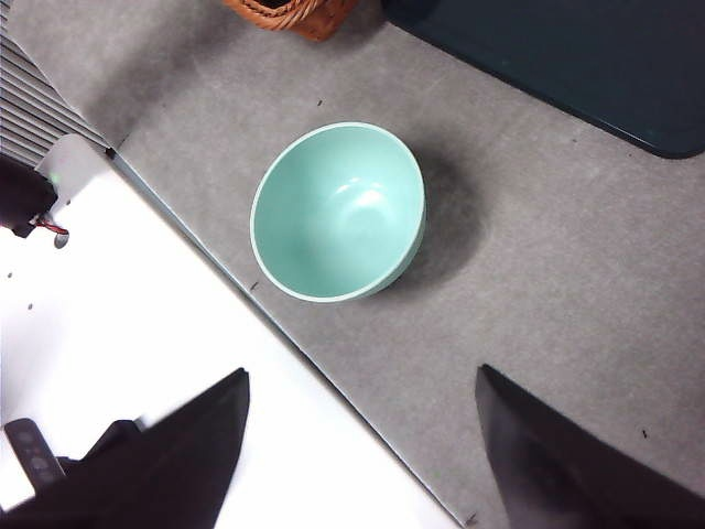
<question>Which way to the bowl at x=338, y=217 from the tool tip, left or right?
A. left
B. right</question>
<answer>A</answer>
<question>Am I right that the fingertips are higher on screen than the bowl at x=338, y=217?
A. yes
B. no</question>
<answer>B</answer>
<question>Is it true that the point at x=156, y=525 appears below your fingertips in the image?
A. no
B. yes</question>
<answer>B</answer>
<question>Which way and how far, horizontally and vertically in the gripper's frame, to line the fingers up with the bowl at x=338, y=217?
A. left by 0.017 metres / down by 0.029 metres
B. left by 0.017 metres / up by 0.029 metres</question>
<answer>A</answer>
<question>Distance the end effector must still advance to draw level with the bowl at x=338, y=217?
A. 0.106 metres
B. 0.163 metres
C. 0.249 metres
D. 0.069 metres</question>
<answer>C</answer>
